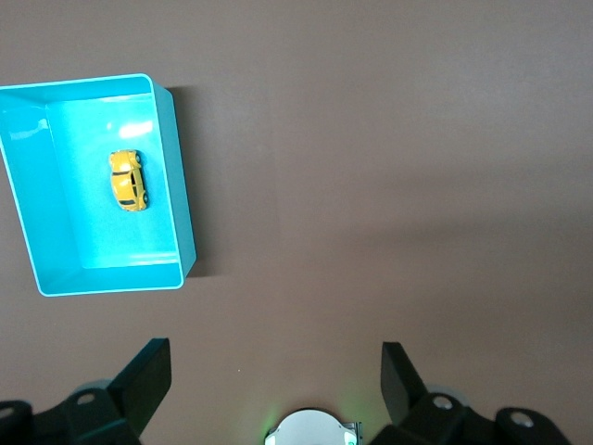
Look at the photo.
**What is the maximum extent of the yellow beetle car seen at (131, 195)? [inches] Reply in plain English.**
The longest side of the yellow beetle car seen at (131, 195) is approximately 4.0 in.

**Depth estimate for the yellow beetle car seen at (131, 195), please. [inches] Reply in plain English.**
The yellow beetle car seen at (131, 195) is at a depth of 23.8 in.

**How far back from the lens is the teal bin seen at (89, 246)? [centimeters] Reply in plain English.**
In this image, the depth of the teal bin seen at (89, 246) is roughly 66.1 cm.

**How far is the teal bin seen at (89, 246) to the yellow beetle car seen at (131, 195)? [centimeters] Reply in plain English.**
Straight-line distance, the teal bin seen at (89, 246) to the yellow beetle car seen at (131, 195): 15.0 cm.

